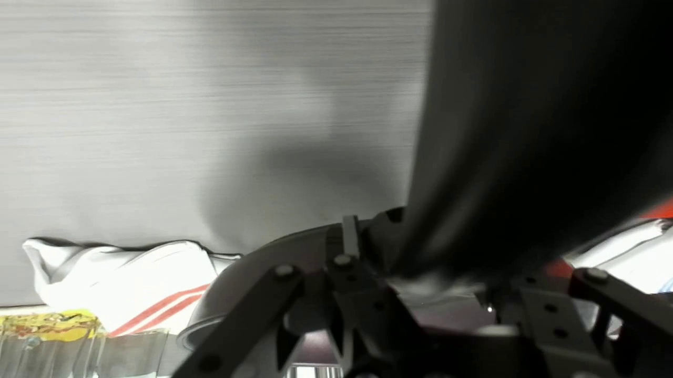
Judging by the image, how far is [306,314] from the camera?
4.56 inches

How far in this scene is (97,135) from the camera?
28.0 centimetres

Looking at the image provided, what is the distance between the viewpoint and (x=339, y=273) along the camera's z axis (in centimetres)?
11.6

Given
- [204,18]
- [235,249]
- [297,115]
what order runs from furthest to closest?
[235,249], [297,115], [204,18]

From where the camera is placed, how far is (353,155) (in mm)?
326

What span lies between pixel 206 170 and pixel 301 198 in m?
0.097

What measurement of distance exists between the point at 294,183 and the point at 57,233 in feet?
0.873

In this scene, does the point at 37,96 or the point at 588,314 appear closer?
the point at 588,314

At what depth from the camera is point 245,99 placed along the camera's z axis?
26.0cm

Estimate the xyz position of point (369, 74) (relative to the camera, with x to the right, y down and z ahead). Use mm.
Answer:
(22, -74, 249)

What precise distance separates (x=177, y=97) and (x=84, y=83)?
0.174 feet

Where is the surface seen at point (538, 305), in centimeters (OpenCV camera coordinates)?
(5.0, 2.9, 9.5)

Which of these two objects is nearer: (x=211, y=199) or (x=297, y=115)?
(x=297, y=115)

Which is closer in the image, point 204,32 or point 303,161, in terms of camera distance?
point 204,32

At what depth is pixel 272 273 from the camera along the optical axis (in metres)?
0.113

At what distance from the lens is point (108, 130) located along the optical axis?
0.276 m

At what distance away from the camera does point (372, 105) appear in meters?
0.275

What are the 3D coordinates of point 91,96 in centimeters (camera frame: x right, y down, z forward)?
(-15.7, -6.0, 24.7)

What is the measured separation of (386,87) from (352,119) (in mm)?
38

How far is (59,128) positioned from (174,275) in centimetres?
21.9

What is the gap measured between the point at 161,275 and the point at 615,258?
1.808 feet

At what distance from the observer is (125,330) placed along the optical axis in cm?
46.3

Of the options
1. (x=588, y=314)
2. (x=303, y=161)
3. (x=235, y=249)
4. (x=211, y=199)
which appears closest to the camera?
(x=588, y=314)
